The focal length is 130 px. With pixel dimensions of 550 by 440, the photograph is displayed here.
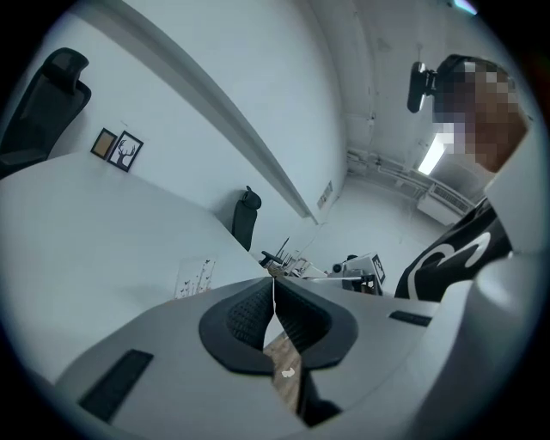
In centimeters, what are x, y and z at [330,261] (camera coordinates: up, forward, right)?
(-93.5, 255.5, 119.0)

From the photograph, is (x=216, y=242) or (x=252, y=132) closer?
(x=216, y=242)

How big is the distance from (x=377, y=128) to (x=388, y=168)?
0.897 m

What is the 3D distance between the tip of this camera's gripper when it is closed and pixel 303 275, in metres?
1.020

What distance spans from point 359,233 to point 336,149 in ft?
5.828

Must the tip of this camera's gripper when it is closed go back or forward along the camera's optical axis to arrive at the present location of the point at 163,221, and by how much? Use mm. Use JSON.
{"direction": "forward", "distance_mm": 314}

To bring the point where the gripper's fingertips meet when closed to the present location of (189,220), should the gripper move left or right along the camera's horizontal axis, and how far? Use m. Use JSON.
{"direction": "left", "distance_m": 0.449}

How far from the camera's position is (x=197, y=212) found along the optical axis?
31.19 inches

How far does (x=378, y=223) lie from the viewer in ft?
7.691

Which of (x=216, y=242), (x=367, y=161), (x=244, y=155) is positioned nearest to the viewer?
(x=216, y=242)

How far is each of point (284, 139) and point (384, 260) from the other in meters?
2.813

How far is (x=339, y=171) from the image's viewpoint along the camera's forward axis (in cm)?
240.6

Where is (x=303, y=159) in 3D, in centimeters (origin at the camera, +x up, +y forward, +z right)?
(69.0, 142.9, 34.4)

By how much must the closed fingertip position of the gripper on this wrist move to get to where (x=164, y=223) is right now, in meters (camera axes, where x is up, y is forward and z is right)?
(0.033, 0.309, -0.438)

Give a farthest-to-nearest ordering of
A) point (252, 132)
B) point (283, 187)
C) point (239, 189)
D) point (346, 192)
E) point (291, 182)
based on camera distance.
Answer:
point (346, 192)
point (283, 187)
point (291, 182)
point (239, 189)
point (252, 132)

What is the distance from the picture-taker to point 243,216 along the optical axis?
1117mm

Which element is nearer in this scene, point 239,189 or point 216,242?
point 216,242

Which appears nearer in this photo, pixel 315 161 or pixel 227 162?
pixel 227 162

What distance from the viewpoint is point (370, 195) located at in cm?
259.4

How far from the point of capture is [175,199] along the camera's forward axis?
71.1 cm

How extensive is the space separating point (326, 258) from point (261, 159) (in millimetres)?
2378

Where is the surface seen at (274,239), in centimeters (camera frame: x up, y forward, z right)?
(-34.3, 204.2, 0.1)

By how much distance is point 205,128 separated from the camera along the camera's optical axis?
73.3cm

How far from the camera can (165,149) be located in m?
0.618

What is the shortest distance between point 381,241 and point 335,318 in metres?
3.099

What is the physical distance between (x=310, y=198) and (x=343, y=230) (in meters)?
1.293

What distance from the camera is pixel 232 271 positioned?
0.454 metres
